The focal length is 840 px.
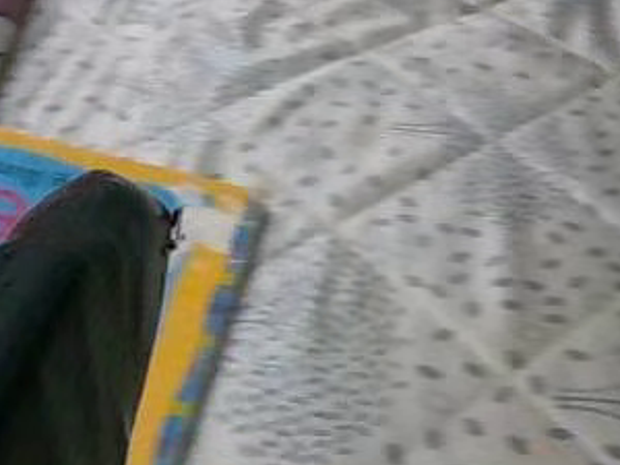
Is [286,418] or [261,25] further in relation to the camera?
[261,25]

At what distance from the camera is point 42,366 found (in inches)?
2.71

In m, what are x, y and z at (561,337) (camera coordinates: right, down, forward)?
(0.095, 0.040, 0.314)

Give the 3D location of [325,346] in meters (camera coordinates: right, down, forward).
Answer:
(0.006, 0.042, 0.311)

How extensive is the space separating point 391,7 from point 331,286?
0.726ft

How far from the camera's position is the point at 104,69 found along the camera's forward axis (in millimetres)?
436

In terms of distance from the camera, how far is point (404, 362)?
1.005 ft

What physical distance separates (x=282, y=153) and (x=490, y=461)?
17.3 centimetres

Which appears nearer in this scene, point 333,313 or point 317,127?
point 333,313

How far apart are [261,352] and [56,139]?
0.157 meters

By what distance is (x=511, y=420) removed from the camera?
0.289 m

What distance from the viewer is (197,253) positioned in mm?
331

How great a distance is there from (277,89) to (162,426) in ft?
0.655

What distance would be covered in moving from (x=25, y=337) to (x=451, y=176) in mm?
324

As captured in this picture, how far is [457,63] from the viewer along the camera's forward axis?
1.467ft

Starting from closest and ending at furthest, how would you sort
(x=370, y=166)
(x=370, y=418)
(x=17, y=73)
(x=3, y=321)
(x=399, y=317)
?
(x=3, y=321) → (x=370, y=418) → (x=399, y=317) → (x=370, y=166) → (x=17, y=73)

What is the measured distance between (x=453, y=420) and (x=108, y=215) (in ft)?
0.730

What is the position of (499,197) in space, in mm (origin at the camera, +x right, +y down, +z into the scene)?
(85, -15, 369)

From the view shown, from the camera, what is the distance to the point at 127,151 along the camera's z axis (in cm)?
39.0

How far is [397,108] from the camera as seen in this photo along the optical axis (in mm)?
416

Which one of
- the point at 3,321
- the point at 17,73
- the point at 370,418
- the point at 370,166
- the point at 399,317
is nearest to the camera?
the point at 3,321

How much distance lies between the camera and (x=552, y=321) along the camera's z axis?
1.048 ft

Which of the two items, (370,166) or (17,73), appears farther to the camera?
(17,73)
